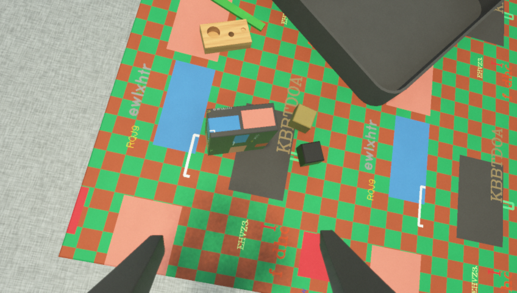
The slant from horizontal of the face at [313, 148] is 0°.
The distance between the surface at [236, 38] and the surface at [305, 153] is 212 mm.
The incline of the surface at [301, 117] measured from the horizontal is 0°.
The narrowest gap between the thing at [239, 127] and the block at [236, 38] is 128 mm.
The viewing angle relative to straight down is 16°.
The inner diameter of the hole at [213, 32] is 20 mm.
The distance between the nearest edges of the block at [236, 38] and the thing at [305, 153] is 181 mm.
